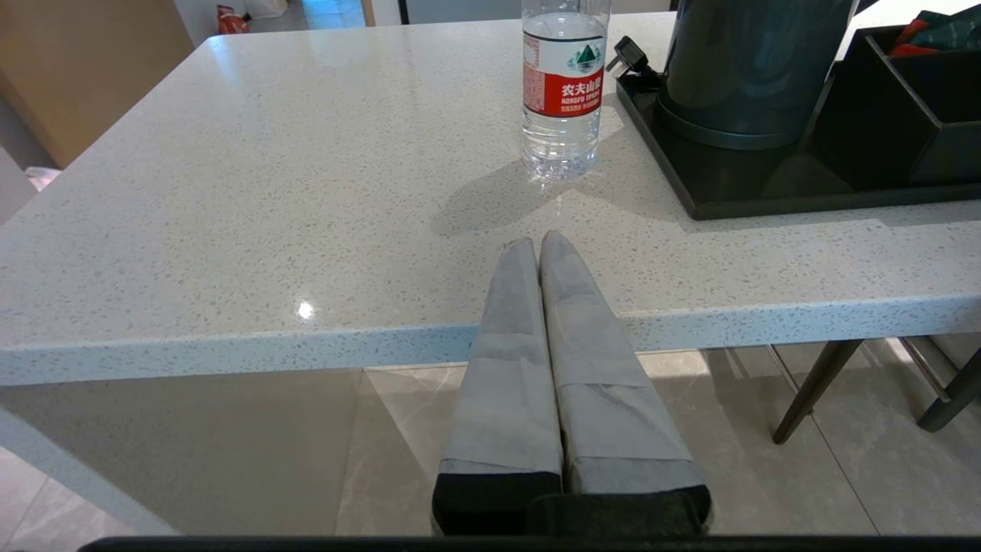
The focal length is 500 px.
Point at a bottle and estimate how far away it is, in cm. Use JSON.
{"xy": [563, 24], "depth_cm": 34.7}
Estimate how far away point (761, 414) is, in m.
1.24
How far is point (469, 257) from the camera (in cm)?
36.9
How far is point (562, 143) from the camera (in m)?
0.41
